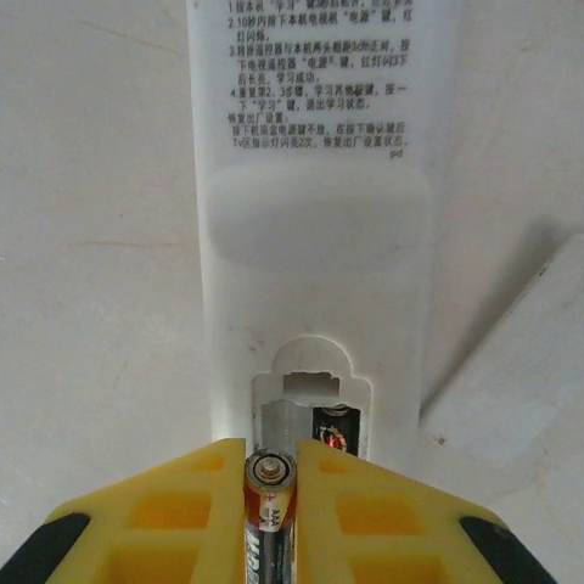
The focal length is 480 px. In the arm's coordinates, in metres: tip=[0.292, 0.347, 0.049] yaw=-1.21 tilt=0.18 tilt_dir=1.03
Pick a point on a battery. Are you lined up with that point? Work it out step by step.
Battery: at (270, 469)
Spot straight below the gripper: (273, 462)
Offset right in the picture: about 0.000 m
Offset up in the picture: about 0.006 m
Picture right, in the arm's axes = (cos(yaw), sin(yaw)) = (cos(-1.21), sin(-1.21)) = (0.353, -0.936)
Picture up, in the arm's axes = (-sin(yaw), cos(yaw)) = (0.936, 0.353)
Move = offset right * picture right + offset up * picture up = 0.000 * (0.353, -0.936) + 0.006 * (0.936, 0.353) = (0.006, 0.002) m
Goal = tip + move = (0.292, 0.347) + (0.006, 0.002) = (0.298, 0.349) m
Length of the move = sqrt(0.006^2 + 0.002^2) = 0.006 m
Lined up (within 0.02 m)? 0.006 < 0.02, so yes
